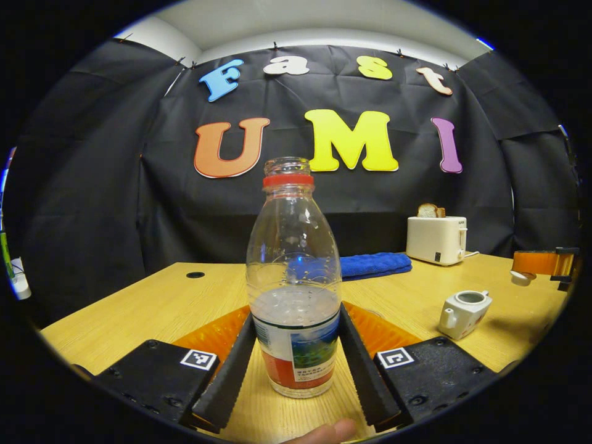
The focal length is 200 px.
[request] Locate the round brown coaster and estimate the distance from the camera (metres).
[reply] Round brown coaster not found
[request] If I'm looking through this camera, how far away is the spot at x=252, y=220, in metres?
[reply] 0.647 m
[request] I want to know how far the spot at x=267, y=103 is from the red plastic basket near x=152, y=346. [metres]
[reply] Red plastic basket not visible
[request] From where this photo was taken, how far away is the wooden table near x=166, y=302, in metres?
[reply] 0.287 m
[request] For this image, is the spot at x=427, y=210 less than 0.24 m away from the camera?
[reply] No
